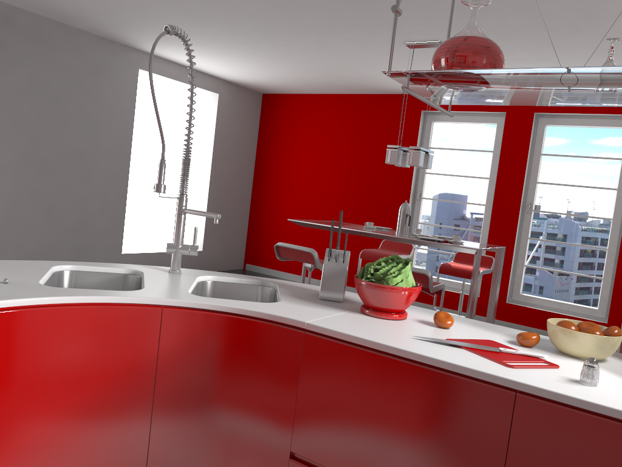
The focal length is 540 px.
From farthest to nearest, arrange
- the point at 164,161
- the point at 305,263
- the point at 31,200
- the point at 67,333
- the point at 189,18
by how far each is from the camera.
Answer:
the point at 31,200 → the point at 189,18 → the point at 305,263 → the point at 164,161 → the point at 67,333

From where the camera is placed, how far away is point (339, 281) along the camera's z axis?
1940 mm

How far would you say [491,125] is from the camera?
6217 mm

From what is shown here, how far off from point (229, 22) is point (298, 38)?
0.63 meters

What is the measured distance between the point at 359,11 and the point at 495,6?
0.95 metres

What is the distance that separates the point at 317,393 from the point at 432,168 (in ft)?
17.7

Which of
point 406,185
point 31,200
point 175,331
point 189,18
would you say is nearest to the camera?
point 175,331

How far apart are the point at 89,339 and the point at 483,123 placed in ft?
18.4

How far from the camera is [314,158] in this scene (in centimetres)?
738

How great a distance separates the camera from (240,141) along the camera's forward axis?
7618 mm

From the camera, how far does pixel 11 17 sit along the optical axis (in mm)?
4844

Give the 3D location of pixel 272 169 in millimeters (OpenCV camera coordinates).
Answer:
(-557, -925, 7777)

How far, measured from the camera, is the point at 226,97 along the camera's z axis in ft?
23.8

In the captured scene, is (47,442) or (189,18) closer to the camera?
(47,442)

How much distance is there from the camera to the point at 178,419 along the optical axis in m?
1.70

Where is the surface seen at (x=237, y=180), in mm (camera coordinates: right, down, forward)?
(-1045, -759, 7689)

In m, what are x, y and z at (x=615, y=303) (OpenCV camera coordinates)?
(3.06, 0.71, 5.43)

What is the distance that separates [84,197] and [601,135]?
5459mm

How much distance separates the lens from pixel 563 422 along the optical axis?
1.21 m

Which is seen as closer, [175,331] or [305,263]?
[175,331]

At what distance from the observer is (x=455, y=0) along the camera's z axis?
349 cm

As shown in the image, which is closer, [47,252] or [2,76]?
[2,76]

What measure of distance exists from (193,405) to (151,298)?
368mm
